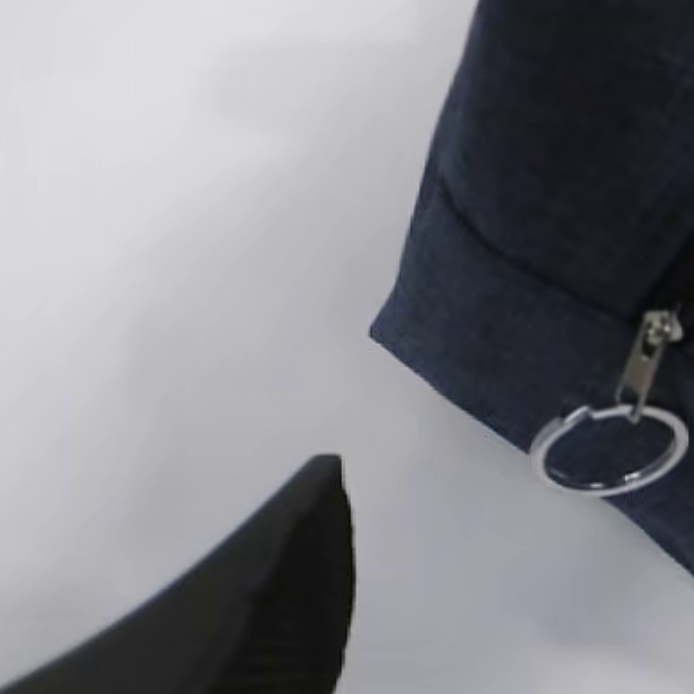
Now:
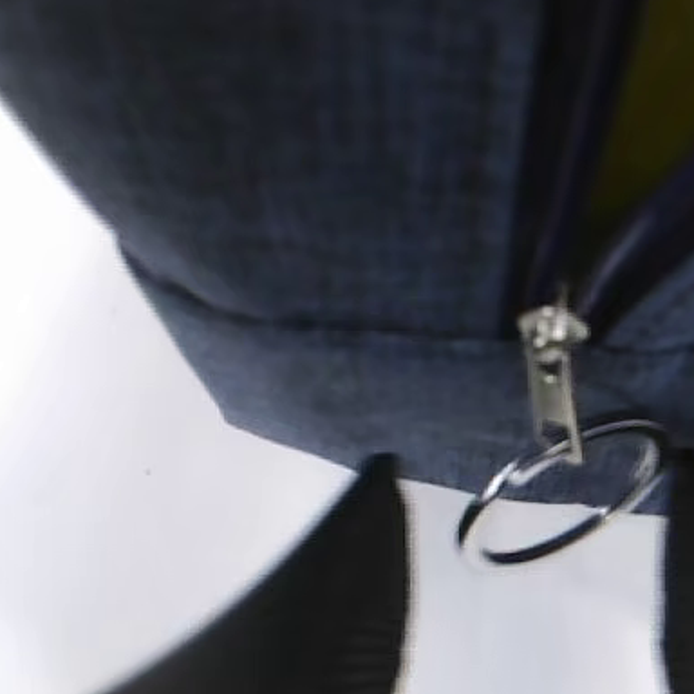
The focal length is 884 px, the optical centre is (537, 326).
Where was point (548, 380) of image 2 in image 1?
[643, 358]
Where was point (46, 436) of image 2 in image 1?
[206, 303]
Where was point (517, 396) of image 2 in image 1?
[612, 368]
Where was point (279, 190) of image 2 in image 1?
[569, 184]
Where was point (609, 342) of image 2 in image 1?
[688, 349]
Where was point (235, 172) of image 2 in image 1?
[555, 167]
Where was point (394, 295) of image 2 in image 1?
[586, 268]
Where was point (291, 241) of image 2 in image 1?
[554, 214]
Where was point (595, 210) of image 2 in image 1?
out of view
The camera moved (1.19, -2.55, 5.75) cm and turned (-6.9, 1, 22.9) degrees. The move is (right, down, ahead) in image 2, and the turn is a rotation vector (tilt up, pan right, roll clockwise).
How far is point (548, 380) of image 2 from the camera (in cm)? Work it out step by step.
Same point in image 1: (643, 358)
Lens distortion: small
Without the rotation = (643, 358) rotated by (6.9, -1, -22.9) degrees = (611, 213)
Shift in y = 213 - 380 = -167 px
Pixels from centre = 213 - 326 = -113 px
Depth = (focal length × move down - pixels from centre × move ahead) / shift = (884 × (-2.55) - (-113) × 5.75) / (-167) = (-2254.2 - (-649.75)) / (-167) = -1604.45 / (-167) = 9.6 cm
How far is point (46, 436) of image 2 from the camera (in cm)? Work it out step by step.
Same point in image 1: (206, 303)
Lens distortion: small
Without the rotation = (206, 303) rotated by (6.9, -1, -22.9) degrees = (184, 334)
Shift in x = 184 - 46 = 138 px
Pixels from centre = 184 - 537 = -353 px
Depth = (focal length × move right - pixels from centre × move ahead) / shift = (884 × 1.19 - (-353) × 5.75) / 138 = (1051.96 - (-2029.75)) / 138 = 3081.71 / 138 = 22.3 cm
